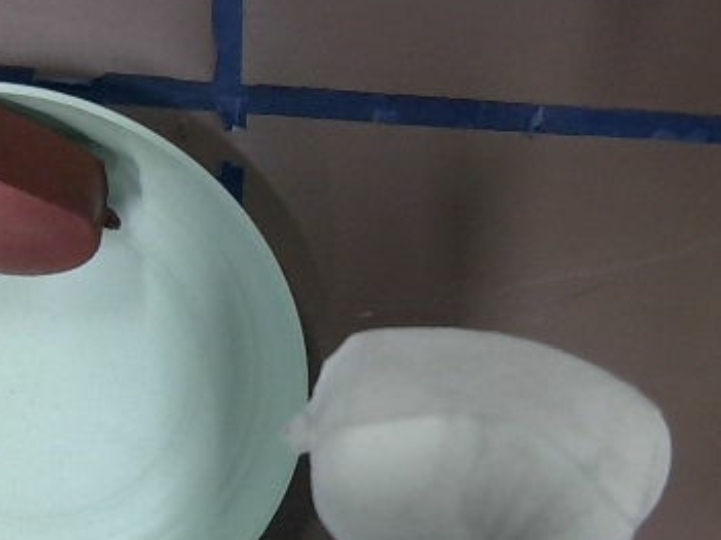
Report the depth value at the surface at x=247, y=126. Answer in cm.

32.5 cm

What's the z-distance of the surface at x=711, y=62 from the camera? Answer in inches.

12.9 in

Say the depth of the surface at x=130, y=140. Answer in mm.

305 mm

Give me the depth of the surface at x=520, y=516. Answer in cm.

16.0 cm

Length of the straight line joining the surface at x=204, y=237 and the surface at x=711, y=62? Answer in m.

0.185 m

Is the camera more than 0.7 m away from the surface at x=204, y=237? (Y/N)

N

